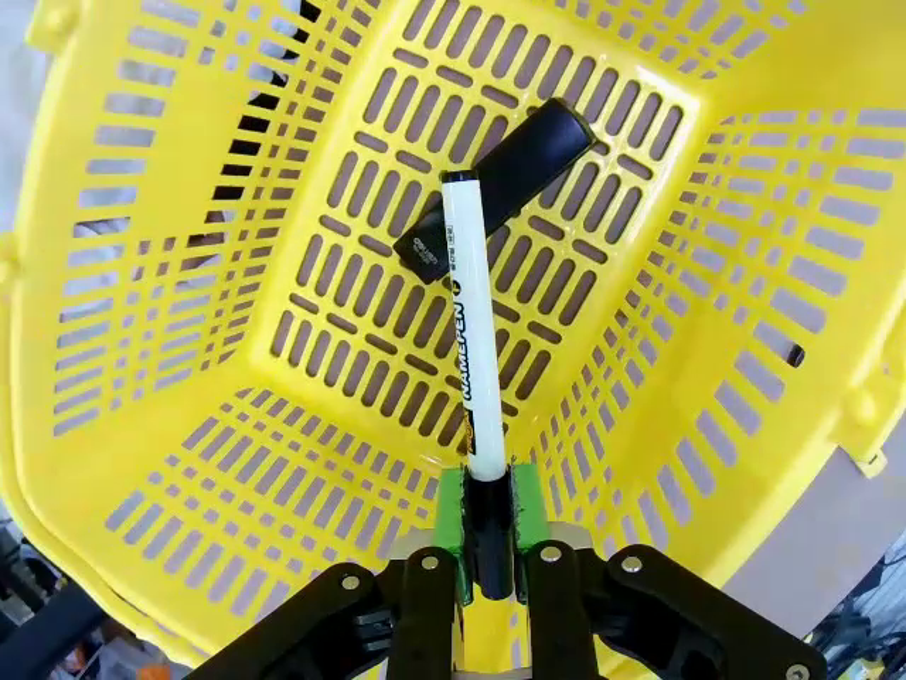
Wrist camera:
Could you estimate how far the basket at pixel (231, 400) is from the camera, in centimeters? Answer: About 29.4 centimeters.
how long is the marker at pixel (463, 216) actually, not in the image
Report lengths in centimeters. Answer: Best guess, 8.5 centimeters.
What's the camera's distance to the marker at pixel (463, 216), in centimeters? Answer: It's roughly 12.3 centimeters from the lens.
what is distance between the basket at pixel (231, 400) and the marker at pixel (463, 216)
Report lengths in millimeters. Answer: approx 230 millimeters
